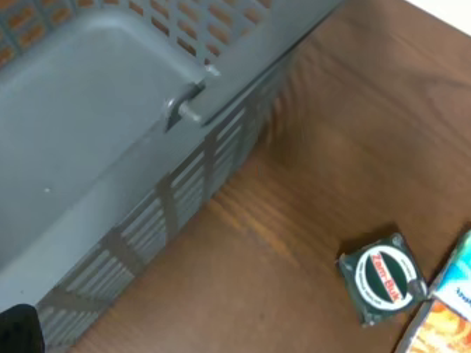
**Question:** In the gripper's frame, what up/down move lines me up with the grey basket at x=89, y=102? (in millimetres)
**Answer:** Move the gripper 61 millimeters down.

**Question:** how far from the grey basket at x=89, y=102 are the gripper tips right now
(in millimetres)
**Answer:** 393 millimeters, roughly.

